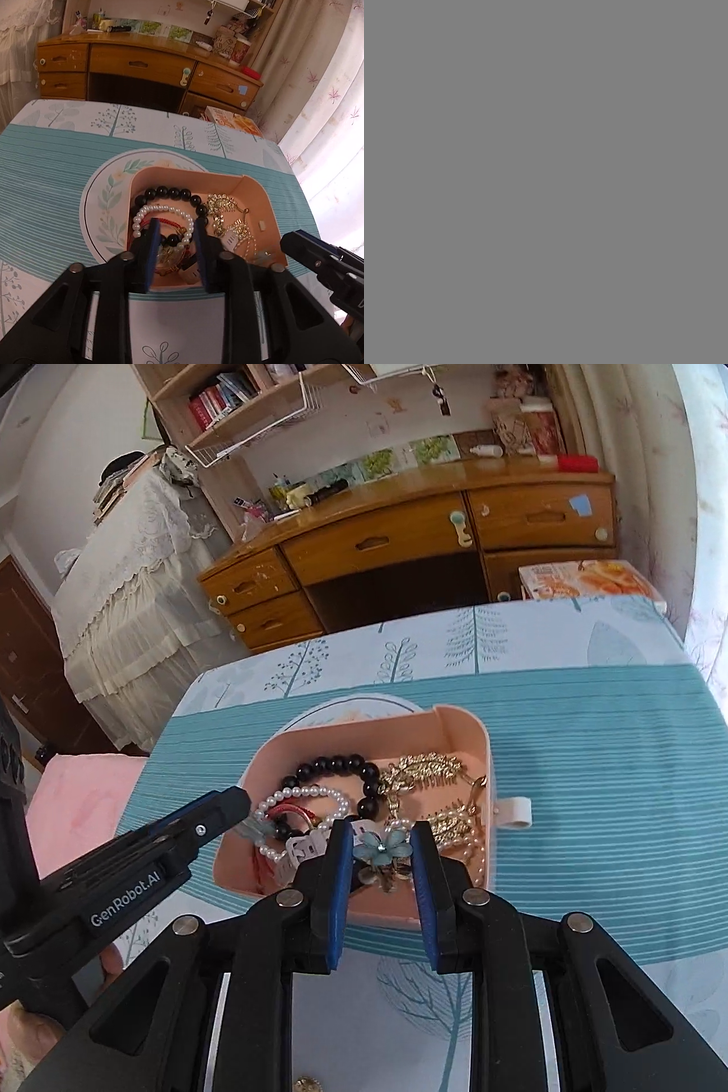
From where this photo was taken, how far away is the pink open box at 466,733? Tell me briefly. -> Somewhere near 0.24 meters.
the depth at the spot at 569,826? Tell me briefly. -> Roughly 0.20 meters from the viewpoint.
Could you estimate how far the spot at 437,835 is from the camera? Tell me briefly. -> 0.22 meters or so.
Camera-to-spot at 535,756 range? Tell me briefly. -> Estimated at 0.24 meters.
Give me the direct distance from the spot at 445,490 to the pink open box at 466,733. Tell me briefly. -> Estimated: 0.74 meters.
What's the depth to the spot at 535,913? Tell me briefly. -> Approximately 0.17 meters.
